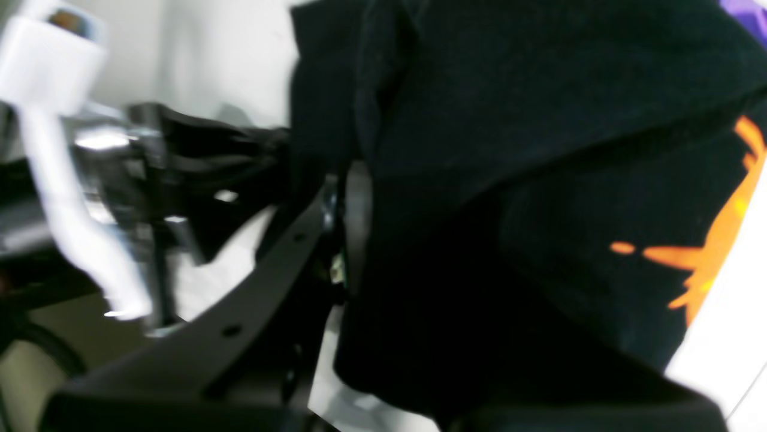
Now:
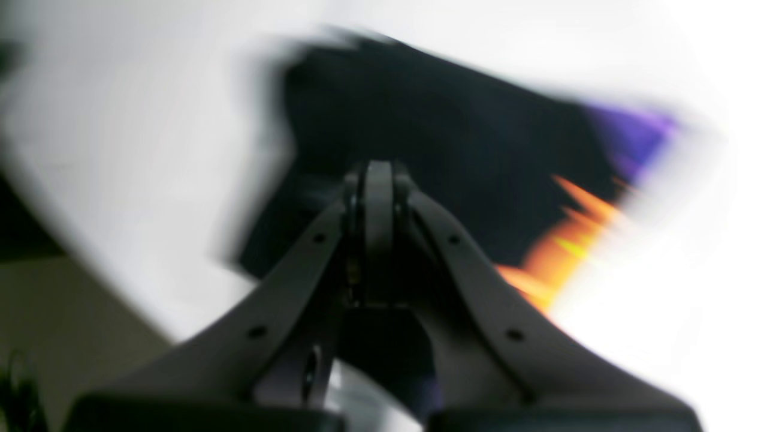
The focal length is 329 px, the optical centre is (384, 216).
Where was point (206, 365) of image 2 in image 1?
on the gripper
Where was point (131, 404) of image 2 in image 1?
on the gripper
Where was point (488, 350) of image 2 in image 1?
on the gripper
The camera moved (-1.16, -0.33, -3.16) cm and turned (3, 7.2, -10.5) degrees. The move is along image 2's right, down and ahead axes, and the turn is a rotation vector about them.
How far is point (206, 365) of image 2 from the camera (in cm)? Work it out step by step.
Match in image 1: it moves with the camera, so can't triangulate
Depth by eye ≈ 5.0 cm
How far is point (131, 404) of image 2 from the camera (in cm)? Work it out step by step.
Match in image 1: it moves with the camera, so can't triangulate
Depth by eye ≈ 3.9 cm
